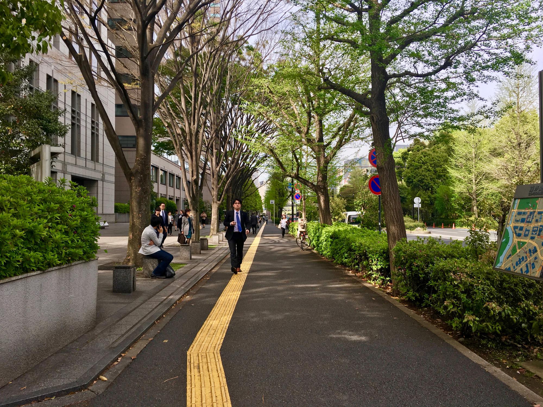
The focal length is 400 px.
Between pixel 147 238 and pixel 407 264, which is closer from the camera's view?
pixel 407 264

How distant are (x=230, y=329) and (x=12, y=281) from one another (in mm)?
2490

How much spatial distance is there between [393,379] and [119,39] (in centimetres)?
1104

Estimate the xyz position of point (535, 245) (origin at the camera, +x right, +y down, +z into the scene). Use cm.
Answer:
(236, 37, 358)

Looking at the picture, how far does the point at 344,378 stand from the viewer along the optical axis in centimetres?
342

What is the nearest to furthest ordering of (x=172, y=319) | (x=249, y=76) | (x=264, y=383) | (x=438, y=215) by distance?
1. (x=264, y=383)
2. (x=172, y=319)
3. (x=249, y=76)
4. (x=438, y=215)

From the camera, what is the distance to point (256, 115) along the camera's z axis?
59.1ft

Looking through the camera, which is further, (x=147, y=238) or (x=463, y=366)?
(x=147, y=238)

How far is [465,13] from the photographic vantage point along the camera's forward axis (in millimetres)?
7082

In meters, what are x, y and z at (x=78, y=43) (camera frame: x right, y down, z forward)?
(-4.45, -3.69, 9.20)

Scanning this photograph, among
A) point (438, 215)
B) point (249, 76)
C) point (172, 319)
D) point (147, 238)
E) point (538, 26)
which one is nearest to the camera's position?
point (172, 319)

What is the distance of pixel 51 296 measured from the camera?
157 inches

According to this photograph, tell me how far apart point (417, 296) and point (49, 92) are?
671 inches

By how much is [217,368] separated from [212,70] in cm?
1273

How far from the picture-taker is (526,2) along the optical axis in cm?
667

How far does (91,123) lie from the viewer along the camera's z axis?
37688 millimetres

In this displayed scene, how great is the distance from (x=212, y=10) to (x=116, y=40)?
3250 mm

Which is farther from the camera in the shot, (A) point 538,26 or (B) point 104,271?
(B) point 104,271

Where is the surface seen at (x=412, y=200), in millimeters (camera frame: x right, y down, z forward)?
(19661, -360, 55781)

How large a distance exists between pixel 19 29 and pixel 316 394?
4.78m

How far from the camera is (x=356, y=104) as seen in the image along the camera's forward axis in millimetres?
9625

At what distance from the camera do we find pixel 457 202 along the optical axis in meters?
39.7

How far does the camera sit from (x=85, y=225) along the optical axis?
495cm
